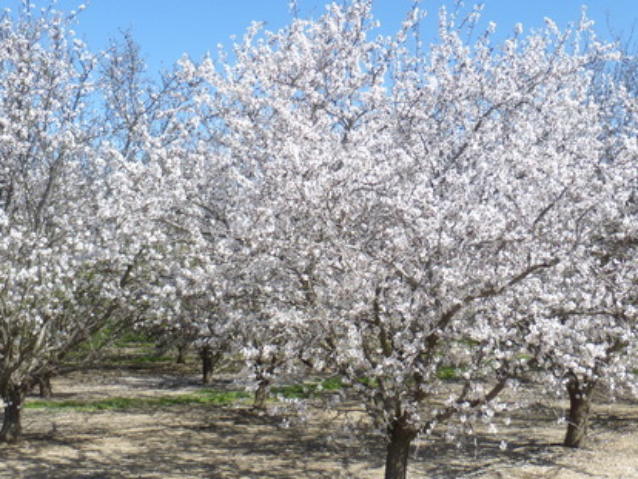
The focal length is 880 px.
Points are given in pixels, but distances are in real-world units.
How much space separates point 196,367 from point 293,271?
60.4 feet

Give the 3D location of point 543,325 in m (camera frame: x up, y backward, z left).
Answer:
(-0.81, -8.23, -2.09)

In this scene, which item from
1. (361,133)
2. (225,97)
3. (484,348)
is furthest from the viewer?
(225,97)

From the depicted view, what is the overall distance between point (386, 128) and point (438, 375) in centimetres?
310

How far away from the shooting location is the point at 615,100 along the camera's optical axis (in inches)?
622

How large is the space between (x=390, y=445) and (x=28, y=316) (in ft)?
16.7

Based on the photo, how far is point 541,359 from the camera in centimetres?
869

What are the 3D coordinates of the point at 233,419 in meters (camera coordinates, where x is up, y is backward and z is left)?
(-3.23, -15.65, 1.53)

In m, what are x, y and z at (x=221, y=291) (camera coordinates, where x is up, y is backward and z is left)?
(-0.60, -10.09, 1.12)

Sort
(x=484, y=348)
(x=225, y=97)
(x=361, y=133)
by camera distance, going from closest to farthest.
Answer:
(x=484, y=348) → (x=361, y=133) → (x=225, y=97)

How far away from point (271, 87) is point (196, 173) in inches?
60.7

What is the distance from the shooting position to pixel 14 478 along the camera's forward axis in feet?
34.5

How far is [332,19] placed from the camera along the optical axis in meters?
12.0

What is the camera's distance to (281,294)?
9.14m

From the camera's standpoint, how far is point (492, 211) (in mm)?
8135

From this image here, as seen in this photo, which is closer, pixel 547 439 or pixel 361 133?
pixel 361 133

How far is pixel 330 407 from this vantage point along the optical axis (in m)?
9.34

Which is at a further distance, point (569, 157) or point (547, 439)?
point (547, 439)

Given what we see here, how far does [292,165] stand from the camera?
8780 millimetres

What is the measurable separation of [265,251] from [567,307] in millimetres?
3077

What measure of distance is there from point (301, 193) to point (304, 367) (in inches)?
79.5

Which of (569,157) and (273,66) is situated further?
(273,66)

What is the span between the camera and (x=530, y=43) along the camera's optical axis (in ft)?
40.2
